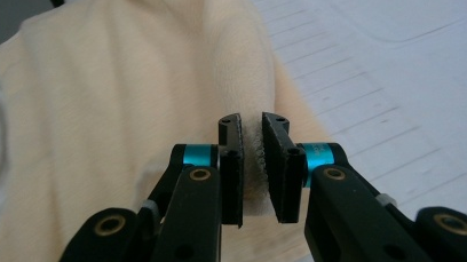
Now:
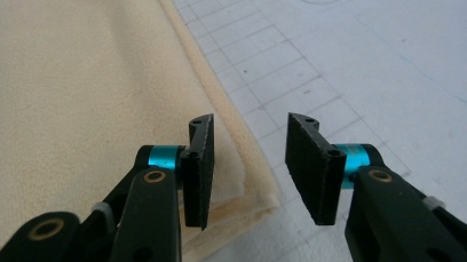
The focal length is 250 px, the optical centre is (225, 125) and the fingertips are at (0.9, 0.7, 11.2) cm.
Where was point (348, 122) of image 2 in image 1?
[426, 152]
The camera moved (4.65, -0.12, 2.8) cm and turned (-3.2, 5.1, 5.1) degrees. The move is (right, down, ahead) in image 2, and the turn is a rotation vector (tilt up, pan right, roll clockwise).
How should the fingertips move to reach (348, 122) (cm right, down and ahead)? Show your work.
In image 1: (426, 152)
Lens distortion: small
Without the rotation = (426, 152) rotated by (3.2, -5.1, -5.1) degrees = (392, 121)
Disparity in x = 392 - 348 = 44 px
Pixels from centre = 392 - 225 = 167 px
Depth = (focal length · move right - pixels from centre · move ahead) / disparity = (250 · 4.65 - 167 · 2.8) / 44 = (1162.5 - 467.6) / 44 = 694.9 / 44 = 15.8 cm
Right of the camera = (x - centre x) · depth / focal length = (348 - 225) · 15.8 / 250 = 7.8 cm
Down from the camera = (y - centre y) · depth / focal length = (122 - 125) · 15.8 / 250 = -0.2 cm
From the fingertips = (right, down, depth) - fingertips = (7.8, -0.2, 15.8) - (0.9, 0.7, 11.2) = (6.9, -0.9, 4.6) cm
Between the fingers? no
